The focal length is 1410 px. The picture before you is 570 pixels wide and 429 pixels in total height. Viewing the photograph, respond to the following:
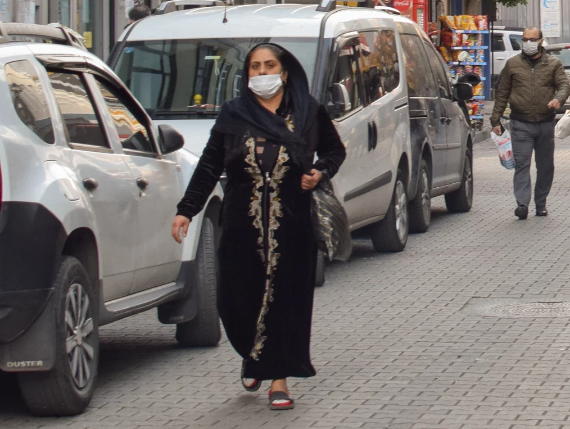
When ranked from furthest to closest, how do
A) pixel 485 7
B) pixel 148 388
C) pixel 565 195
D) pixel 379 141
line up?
pixel 485 7, pixel 565 195, pixel 379 141, pixel 148 388

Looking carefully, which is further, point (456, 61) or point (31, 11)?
point (456, 61)

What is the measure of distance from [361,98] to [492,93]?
28.7 metres

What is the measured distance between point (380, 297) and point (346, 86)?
1924 millimetres

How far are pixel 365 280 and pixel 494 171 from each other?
33.5 feet

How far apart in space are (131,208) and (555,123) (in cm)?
886

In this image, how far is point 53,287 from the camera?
6.06 metres

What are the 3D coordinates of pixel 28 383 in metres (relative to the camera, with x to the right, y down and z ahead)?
(-1.13, 0.75, 6.20)

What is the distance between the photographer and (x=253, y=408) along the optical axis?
6.52 metres

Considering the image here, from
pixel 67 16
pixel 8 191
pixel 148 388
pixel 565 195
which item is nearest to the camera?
pixel 8 191

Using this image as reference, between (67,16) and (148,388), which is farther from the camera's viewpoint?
(67,16)

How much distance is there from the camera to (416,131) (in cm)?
1305

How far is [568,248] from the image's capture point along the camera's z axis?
12.1 m

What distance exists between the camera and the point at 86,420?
6.30 metres

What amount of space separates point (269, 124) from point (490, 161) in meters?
16.6

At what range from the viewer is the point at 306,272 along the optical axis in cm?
656

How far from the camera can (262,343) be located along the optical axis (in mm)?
6498

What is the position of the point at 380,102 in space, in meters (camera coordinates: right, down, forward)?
(0.79, -0.93, 11.75)

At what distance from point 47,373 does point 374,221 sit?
5.90 m

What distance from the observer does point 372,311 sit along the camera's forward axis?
367 inches

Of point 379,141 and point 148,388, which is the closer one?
point 148,388

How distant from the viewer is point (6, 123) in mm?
5971

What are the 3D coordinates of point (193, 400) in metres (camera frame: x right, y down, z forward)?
(-0.44, 0.89, 6.70)
